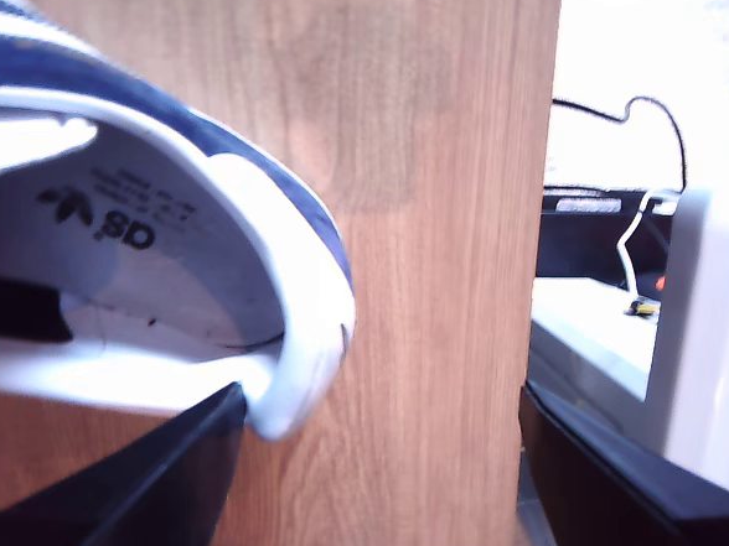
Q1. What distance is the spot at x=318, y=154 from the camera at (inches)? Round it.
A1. 8 in

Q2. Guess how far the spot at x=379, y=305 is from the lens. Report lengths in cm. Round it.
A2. 22 cm

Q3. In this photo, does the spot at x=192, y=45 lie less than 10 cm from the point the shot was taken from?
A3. no

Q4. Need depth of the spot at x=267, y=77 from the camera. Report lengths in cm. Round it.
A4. 19 cm

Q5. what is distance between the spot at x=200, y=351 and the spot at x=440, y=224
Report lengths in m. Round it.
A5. 0.10 m

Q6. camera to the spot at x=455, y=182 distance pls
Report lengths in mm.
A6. 209 mm

